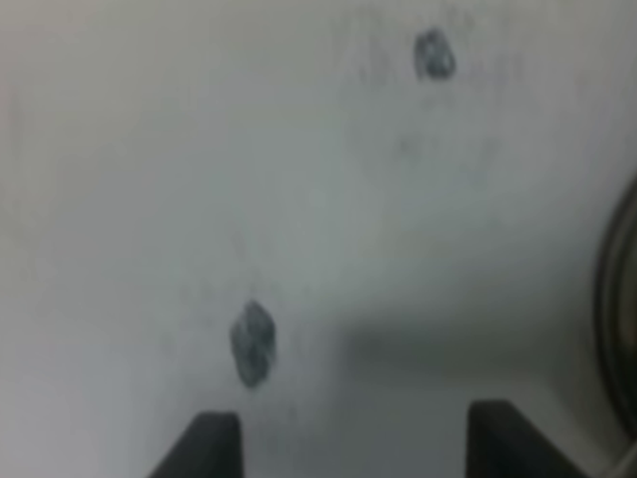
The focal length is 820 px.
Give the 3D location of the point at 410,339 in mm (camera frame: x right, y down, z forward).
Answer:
(19, 20, 167)

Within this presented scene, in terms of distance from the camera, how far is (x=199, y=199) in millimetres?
175

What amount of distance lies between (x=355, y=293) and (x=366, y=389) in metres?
0.02

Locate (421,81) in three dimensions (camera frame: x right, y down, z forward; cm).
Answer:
(2.2, -3.4, 17.8)

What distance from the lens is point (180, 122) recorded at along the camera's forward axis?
0.587ft

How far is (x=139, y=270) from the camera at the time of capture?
0.566 feet

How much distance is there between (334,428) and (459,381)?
0.088 feet

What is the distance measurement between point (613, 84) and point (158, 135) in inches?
3.85

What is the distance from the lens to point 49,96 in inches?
7.15

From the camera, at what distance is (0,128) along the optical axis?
0.18 meters

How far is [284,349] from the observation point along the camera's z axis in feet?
0.55

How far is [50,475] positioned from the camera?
0.17 metres

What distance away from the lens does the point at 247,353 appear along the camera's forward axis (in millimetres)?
168

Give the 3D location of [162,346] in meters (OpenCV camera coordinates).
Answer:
(-0.032, 0.022, 0.169)

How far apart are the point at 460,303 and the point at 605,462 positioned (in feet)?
0.13

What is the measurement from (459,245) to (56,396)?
88 mm

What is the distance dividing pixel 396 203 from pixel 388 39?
0.04 metres

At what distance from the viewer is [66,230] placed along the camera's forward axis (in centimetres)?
17.5
